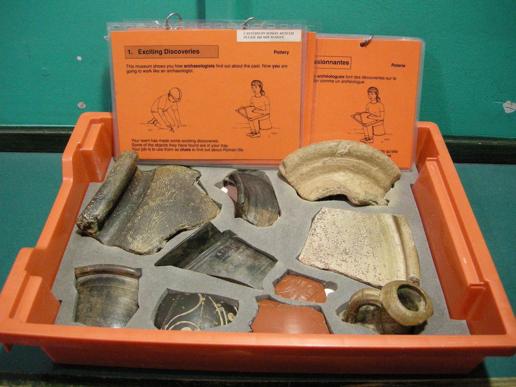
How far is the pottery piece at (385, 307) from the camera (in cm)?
47.5
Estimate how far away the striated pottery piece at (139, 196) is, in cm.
58.2
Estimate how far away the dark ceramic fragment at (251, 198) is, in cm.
60.3
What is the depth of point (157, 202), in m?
0.56
